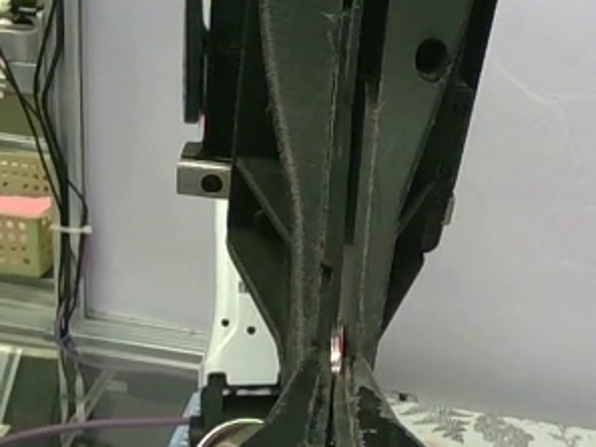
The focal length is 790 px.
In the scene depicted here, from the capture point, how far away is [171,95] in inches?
30.89

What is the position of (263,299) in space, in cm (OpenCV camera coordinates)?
(-0.8, 1.9, 19.5)

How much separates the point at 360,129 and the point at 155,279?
717 millimetres

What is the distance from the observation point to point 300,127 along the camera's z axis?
0.170 m

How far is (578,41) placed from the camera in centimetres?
71.9

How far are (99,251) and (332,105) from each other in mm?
726

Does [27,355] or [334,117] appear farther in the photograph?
[27,355]

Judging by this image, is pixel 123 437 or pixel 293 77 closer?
pixel 293 77

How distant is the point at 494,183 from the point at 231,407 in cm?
39.0

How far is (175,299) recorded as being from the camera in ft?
2.867

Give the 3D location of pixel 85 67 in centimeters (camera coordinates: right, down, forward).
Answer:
(-20.6, -15.1, 78.5)

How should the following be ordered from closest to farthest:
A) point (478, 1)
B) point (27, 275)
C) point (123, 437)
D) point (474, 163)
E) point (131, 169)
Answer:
point (478, 1) < point (123, 437) < point (474, 163) < point (131, 169) < point (27, 275)

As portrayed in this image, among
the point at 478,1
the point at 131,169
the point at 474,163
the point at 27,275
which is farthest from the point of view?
the point at 27,275

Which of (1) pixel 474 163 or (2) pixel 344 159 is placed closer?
(2) pixel 344 159

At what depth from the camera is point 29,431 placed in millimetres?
703

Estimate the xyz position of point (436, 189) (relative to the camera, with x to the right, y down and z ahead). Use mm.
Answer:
(38, -9, 216)

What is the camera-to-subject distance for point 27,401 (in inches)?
29.39

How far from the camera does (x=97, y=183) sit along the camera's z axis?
830 mm

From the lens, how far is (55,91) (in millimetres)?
783

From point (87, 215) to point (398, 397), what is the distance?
383 millimetres

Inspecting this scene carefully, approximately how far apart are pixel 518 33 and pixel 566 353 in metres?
0.344

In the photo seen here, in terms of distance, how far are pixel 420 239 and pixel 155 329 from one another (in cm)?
69.3

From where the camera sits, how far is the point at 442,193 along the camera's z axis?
0.218 m
